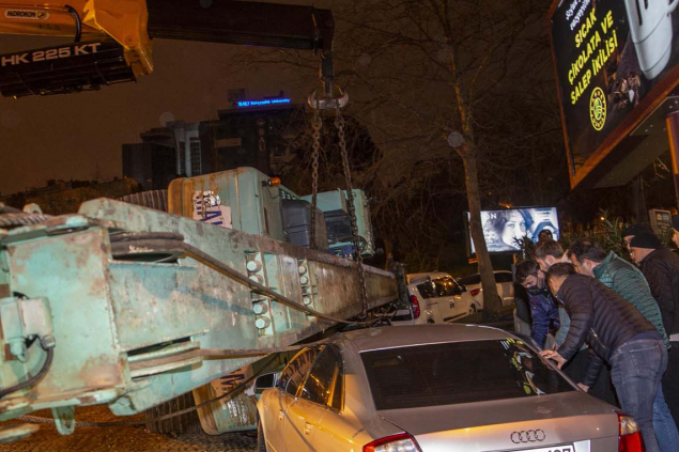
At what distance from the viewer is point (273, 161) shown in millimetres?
23041

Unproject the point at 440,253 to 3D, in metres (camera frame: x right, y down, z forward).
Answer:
(5.75, 1.65, 38.31)

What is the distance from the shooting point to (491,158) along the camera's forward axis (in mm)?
25530

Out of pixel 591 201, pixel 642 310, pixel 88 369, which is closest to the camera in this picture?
pixel 88 369

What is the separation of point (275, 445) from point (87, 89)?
435 centimetres

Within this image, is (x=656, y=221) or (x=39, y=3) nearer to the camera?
(x=39, y=3)

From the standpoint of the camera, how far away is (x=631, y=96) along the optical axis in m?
10.2

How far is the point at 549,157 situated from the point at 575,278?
2889 centimetres

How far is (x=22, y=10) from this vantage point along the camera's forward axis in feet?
21.0

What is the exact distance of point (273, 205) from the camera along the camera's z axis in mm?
7986

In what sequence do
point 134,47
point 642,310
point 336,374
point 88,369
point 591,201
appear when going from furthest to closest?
point 591,201
point 134,47
point 642,310
point 336,374
point 88,369

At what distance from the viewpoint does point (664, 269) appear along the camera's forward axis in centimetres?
571

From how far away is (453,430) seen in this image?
3286 millimetres

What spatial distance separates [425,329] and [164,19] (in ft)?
13.9

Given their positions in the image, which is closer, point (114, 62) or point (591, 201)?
point (114, 62)

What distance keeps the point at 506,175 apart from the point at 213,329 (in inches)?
1172

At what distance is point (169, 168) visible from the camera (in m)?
22.1

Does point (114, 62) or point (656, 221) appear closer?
point (114, 62)

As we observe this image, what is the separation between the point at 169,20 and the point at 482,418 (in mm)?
5167

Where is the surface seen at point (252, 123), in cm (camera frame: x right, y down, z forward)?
(-285, -333, 2134)

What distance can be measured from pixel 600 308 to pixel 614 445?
1.49 meters

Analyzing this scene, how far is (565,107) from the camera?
13.5 m

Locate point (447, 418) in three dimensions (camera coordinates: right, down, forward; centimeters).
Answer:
(56, 101, 343)
